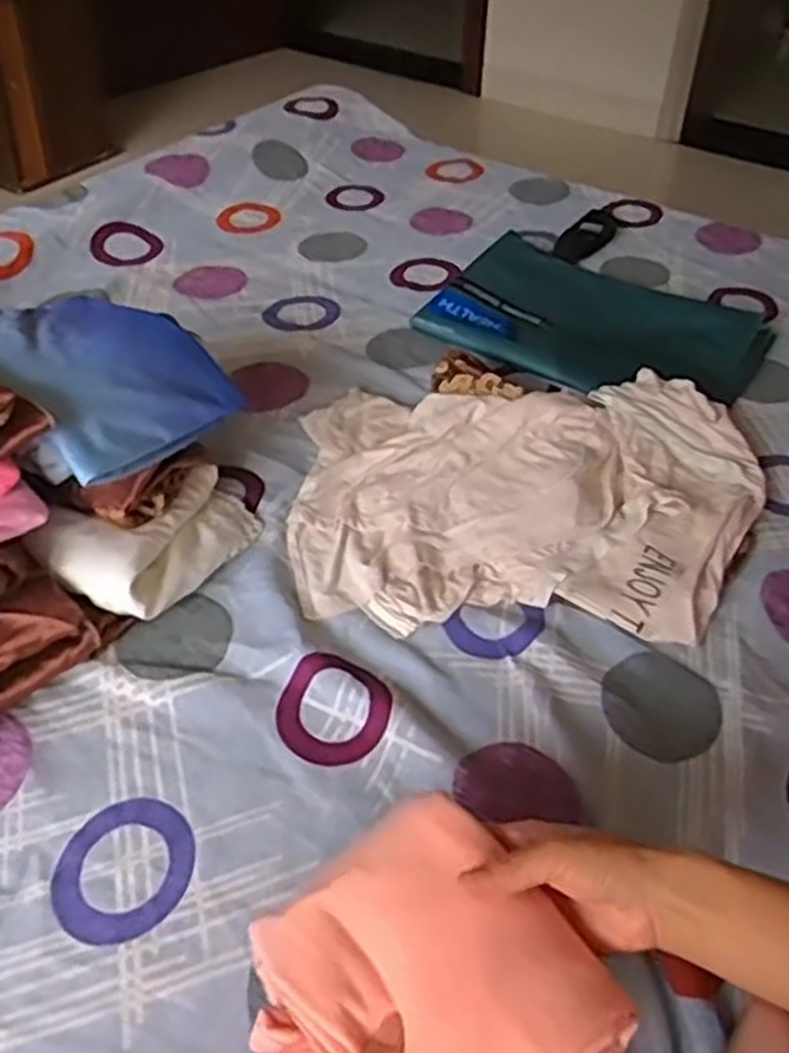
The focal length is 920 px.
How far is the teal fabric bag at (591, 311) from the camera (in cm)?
113.0
